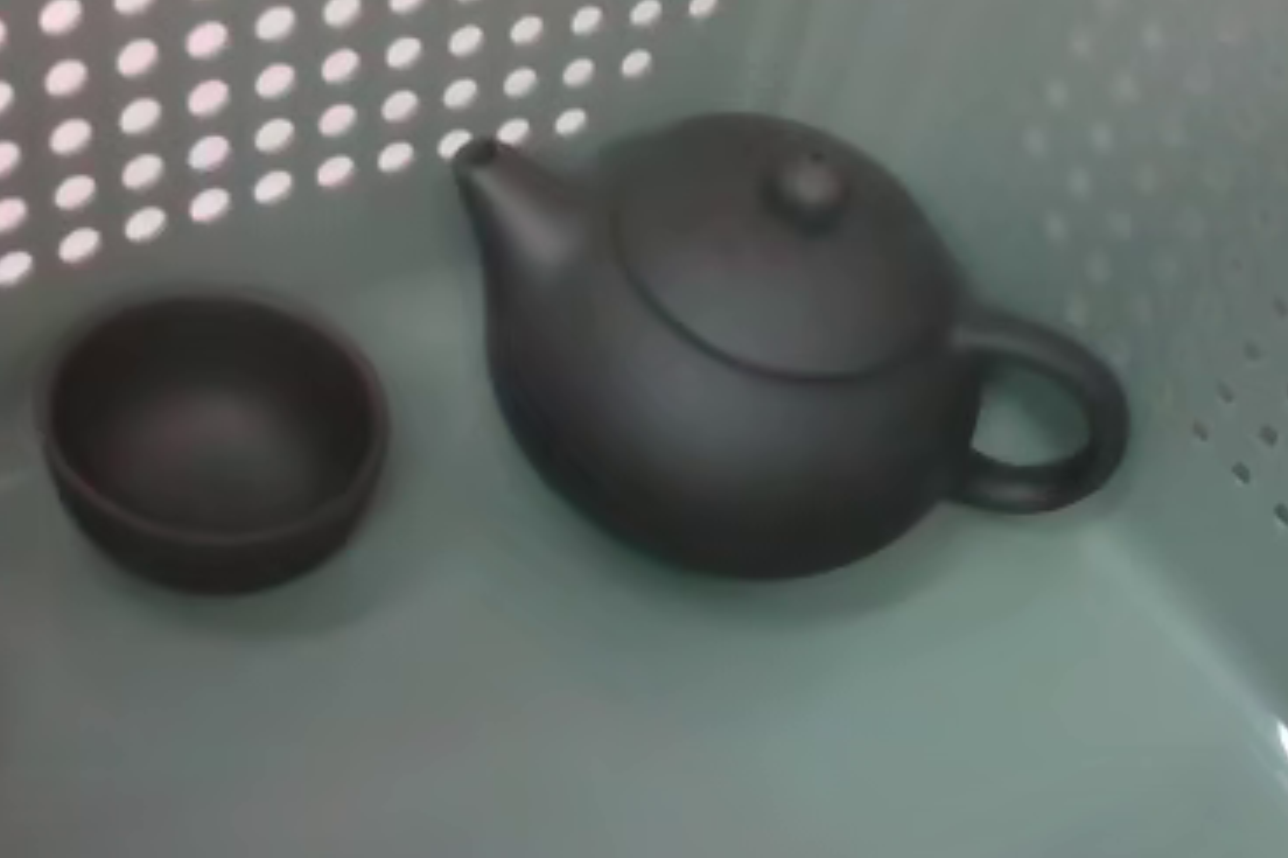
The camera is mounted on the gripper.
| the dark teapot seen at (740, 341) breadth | 8 cm |
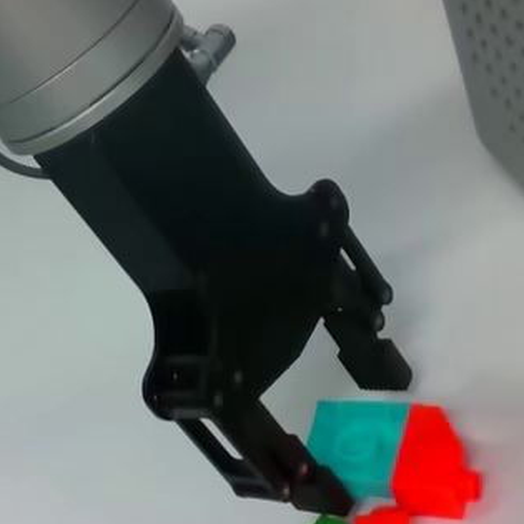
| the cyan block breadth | 3 cm |
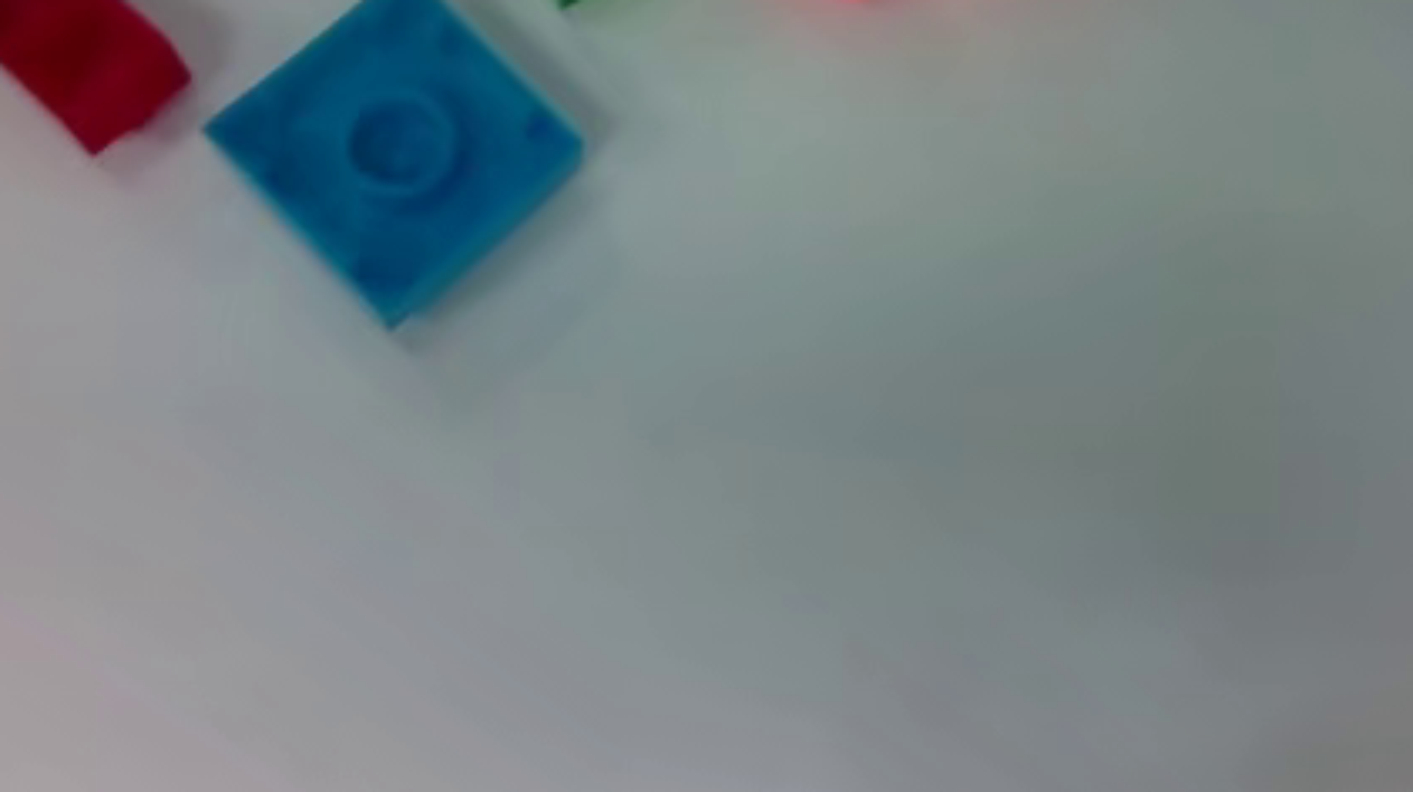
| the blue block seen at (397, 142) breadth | 3 cm |
